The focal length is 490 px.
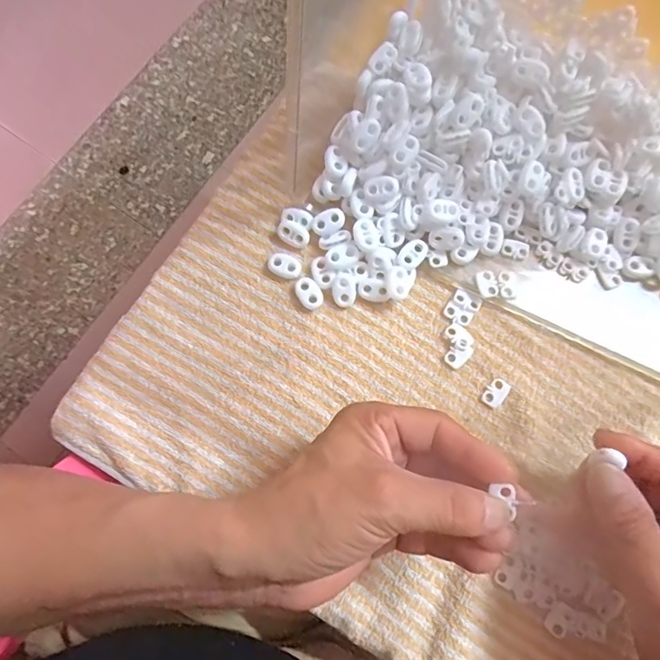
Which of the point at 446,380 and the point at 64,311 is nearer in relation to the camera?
the point at 446,380

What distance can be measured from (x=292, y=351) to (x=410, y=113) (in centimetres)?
16.9

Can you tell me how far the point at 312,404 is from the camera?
31.1cm

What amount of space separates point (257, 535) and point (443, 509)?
81 millimetres

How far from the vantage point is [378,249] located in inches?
12.47

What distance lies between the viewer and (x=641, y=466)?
0.799ft

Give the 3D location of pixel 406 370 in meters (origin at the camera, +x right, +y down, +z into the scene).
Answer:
(0.050, 0.026, 0.317)

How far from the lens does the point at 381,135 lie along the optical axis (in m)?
0.310

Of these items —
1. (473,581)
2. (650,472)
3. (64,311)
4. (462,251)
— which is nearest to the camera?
(650,472)

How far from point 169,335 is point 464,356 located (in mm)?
194

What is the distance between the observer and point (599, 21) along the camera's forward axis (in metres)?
0.285

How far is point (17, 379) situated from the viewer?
812mm

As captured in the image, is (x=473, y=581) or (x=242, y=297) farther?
(x=242, y=297)

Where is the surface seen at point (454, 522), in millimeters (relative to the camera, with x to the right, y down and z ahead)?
(54, 84, 211)

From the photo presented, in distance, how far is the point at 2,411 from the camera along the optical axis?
0.809 m

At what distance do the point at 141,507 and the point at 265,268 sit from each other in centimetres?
16.7

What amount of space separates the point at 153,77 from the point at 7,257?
44.3 centimetres

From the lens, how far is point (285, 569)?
0.677 feet

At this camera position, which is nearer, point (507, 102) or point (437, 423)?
point (437, 423)

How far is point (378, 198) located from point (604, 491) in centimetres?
21.1

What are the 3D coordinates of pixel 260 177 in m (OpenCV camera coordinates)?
(-0.049, -0.107, 0.343)

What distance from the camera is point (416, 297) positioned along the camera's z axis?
327 mm

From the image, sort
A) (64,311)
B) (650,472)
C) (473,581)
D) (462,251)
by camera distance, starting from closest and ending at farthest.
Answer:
(650,472), (473,581), (462,251), (64,311)
